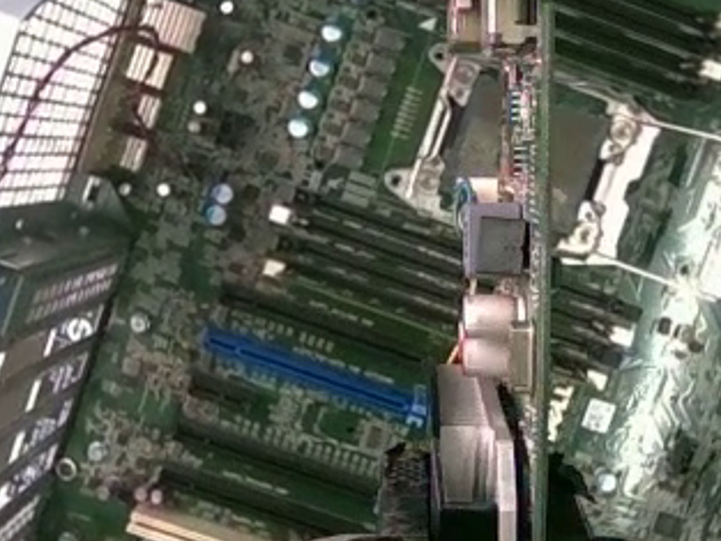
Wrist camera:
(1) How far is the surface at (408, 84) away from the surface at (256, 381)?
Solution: It comes to 14.0 centimetres.
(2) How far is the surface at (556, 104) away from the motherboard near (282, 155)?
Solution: It comes to 11.6 centimetres.
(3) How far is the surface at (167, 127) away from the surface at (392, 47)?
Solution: It comes to 9.9 centimetres.
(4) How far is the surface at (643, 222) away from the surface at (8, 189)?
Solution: It comes to 24.0 centimetres.
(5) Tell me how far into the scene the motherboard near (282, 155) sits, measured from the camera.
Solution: I'd estimate 38.1 centimetres.
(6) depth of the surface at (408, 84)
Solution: The depth is 37.3 centimetres.
